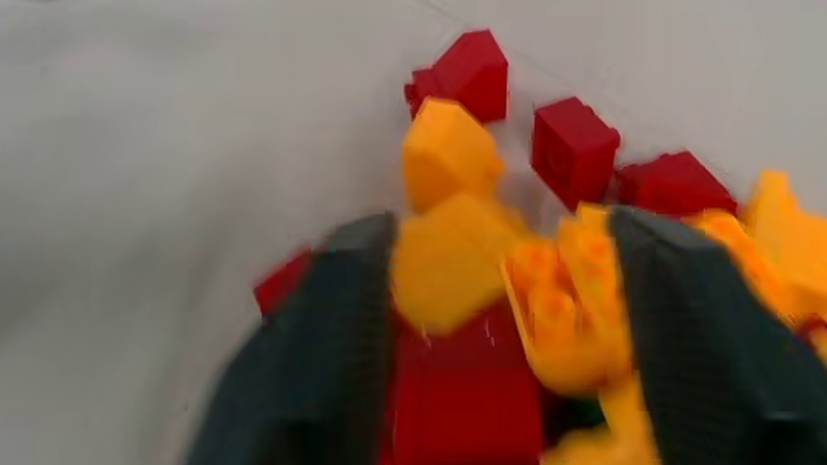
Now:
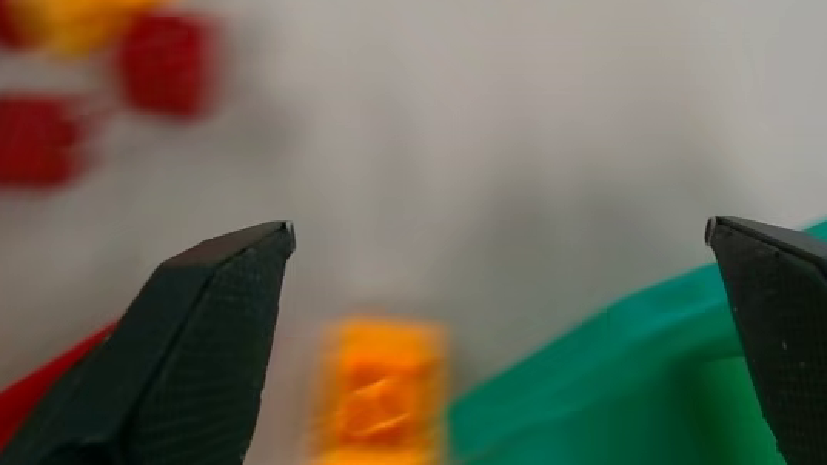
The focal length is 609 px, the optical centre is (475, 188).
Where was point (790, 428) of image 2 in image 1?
on the gripper
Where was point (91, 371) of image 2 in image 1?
on the gripper
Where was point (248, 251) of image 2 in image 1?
on the gripper
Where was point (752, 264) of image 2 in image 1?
on the gripper
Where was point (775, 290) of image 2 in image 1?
on the gripper
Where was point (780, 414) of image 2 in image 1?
on the gripper
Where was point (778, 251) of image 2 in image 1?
on the gripper
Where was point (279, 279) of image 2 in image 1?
on the gripper
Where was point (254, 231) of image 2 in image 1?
on the gripper
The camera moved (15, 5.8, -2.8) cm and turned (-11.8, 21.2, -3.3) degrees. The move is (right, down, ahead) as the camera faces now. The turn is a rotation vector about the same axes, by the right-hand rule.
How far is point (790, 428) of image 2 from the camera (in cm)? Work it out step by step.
In image 1: it moves with the camera, so can't triangulate
Estimated depth ~ 8.0 cm
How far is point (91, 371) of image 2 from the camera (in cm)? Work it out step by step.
In image 1: it moves with the camera, so can't triangulate
Estimated depth ~ 6.0 cm
